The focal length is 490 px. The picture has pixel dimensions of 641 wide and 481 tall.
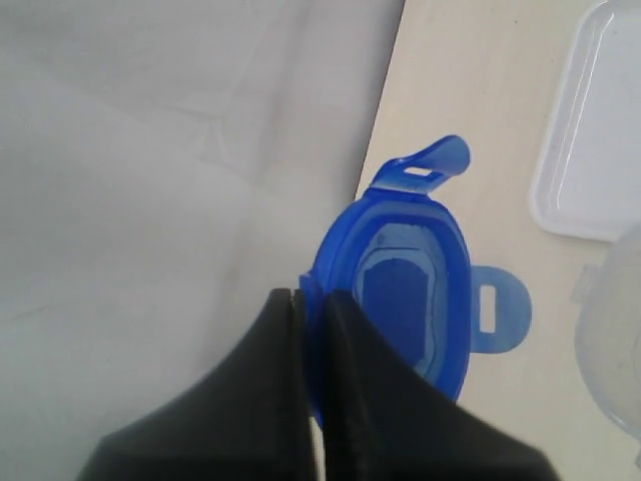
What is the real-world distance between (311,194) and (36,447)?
0.32 meters

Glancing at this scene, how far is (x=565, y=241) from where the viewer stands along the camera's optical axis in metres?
0.35

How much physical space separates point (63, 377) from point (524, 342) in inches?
13.57

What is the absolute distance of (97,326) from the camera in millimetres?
398

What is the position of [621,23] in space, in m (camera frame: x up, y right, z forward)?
(0.142, 0.221, 0.363)

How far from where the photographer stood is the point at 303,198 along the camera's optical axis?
0.52 meters

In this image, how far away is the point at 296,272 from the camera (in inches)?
20.26

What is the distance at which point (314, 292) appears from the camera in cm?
11.7

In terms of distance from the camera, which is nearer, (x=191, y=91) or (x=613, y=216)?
(x=613, y=216)

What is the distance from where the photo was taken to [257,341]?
8.9 cm

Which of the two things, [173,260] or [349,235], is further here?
[173,260]

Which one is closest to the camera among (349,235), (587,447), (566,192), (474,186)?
(349,235)

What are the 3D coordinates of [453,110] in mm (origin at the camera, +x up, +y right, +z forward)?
(102, 128, 471)

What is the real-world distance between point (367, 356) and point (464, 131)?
403mm

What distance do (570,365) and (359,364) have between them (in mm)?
297

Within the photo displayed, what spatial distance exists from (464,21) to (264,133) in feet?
0.75

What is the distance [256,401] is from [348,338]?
0.03 meters

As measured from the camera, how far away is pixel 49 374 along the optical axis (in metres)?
0.38

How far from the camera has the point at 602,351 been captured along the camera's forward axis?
311 mm

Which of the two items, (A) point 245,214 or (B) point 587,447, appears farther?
(A) point 245,214

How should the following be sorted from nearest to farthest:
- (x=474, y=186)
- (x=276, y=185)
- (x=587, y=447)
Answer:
(x=587, y=447) → (x=474, y=186) → (x=276, y=185)

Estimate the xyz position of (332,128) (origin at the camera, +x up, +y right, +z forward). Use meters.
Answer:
(0.098, 0.015, 0.540)

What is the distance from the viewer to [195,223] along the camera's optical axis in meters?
0.45
